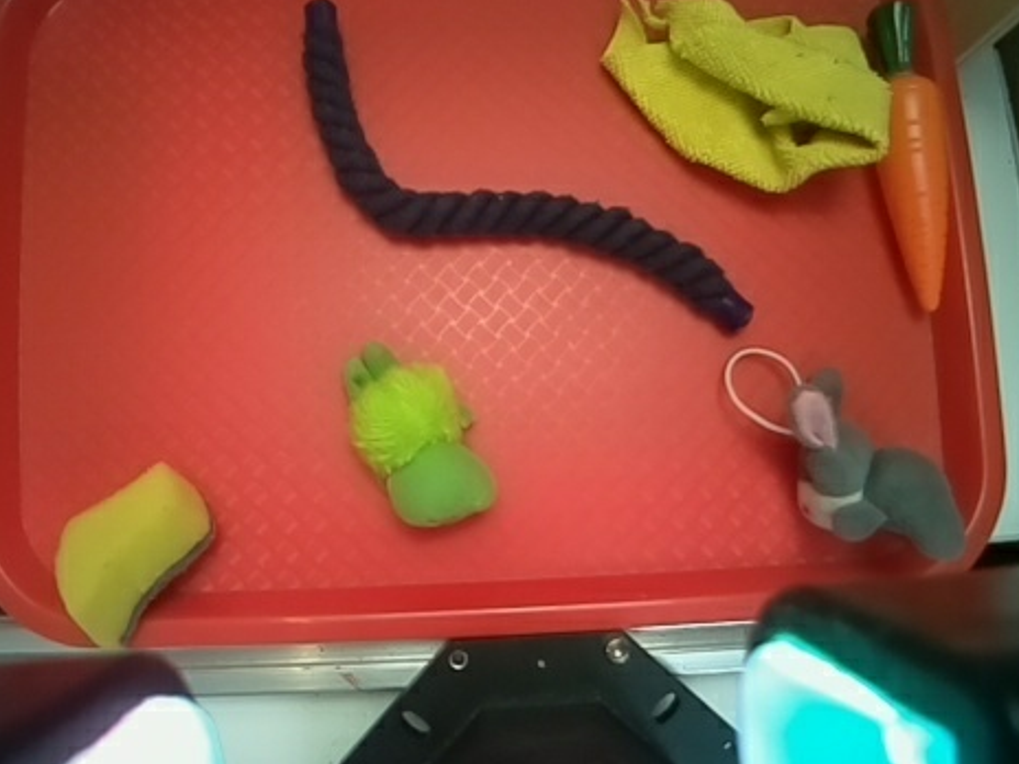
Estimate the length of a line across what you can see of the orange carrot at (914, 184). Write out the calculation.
Real size ≈ 13.2 cm
Edge pixels: (896, 2), (927, 310)
Apparent size = √((927 - 896)² + (310 - 2)²) = 310 px
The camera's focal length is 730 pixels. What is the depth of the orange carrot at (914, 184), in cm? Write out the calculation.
Distance = focal length × real size / apparent size = 730 × 13.2 / 310 = 31.1 cm
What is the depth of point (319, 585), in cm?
28.9
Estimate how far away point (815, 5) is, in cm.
30.6
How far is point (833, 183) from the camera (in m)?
0.305
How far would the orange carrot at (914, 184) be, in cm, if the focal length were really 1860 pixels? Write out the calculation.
Distance = focal length × real size / apparent size = 1860 × 13.2 / 310 = 79.2 cm
